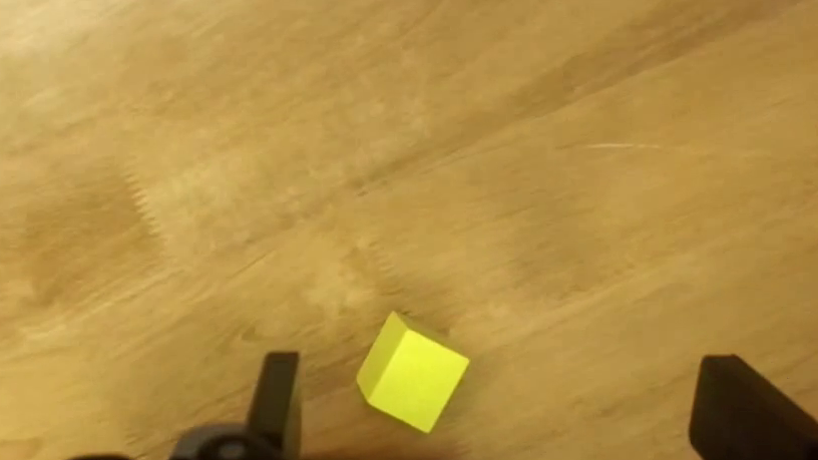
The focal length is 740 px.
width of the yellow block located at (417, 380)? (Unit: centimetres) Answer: roughly 4 centimetres
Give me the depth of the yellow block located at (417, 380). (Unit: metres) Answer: It's 0.29 metres away.
